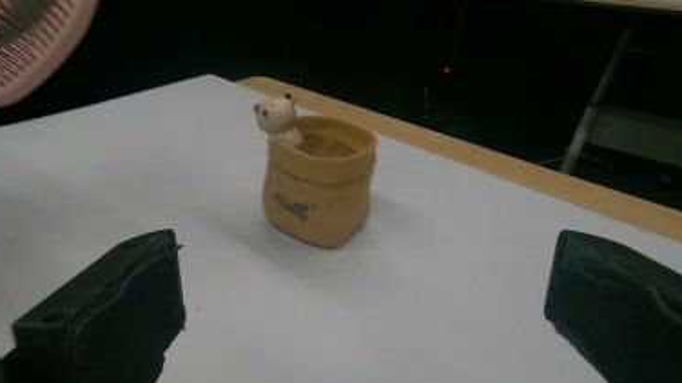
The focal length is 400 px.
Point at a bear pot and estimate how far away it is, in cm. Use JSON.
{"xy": [316, 178], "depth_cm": 26.3}
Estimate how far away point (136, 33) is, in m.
1.13
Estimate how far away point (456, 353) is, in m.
0.23
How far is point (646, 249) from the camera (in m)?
0.31
